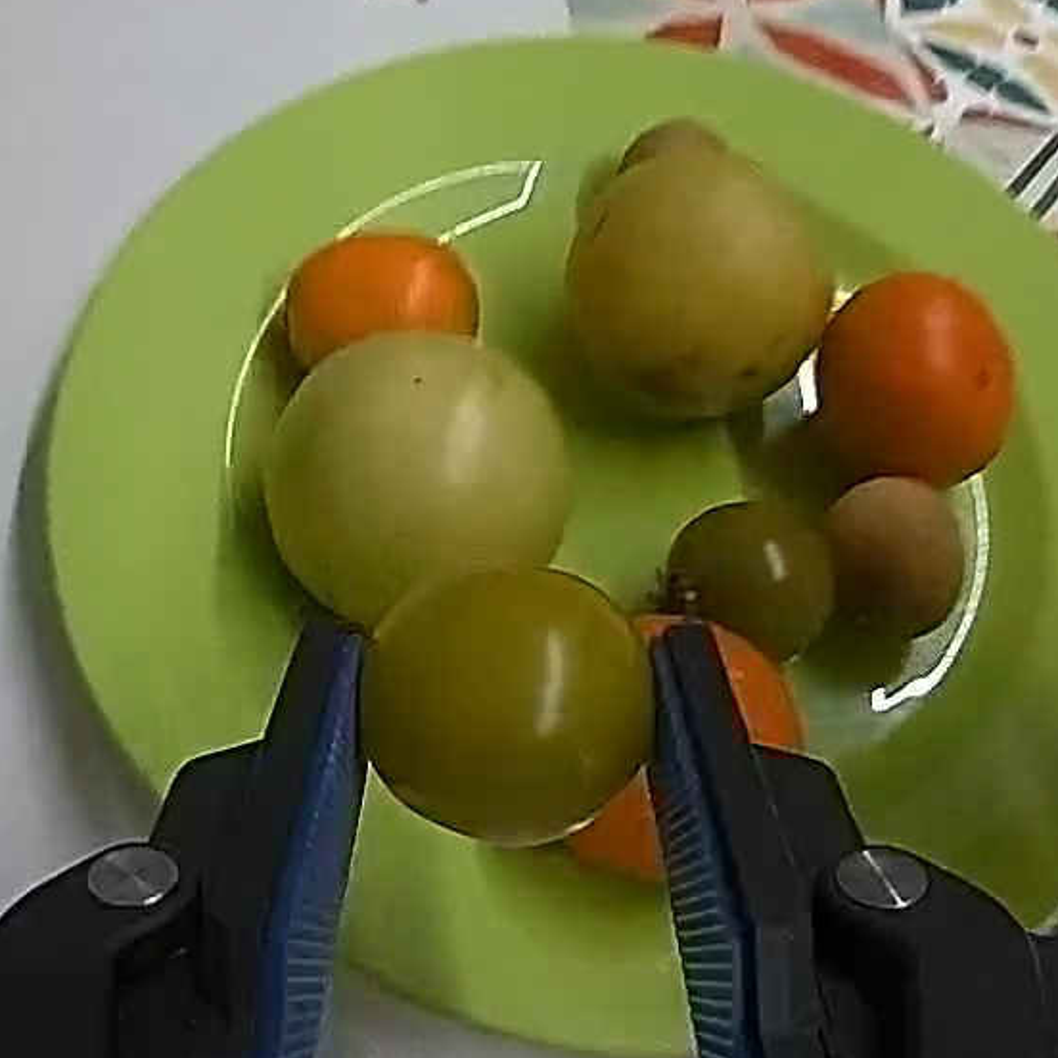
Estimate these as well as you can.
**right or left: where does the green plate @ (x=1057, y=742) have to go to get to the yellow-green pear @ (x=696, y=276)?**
left

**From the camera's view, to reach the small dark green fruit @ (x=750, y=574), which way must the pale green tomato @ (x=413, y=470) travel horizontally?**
right

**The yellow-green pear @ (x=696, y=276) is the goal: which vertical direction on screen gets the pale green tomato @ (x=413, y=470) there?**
up

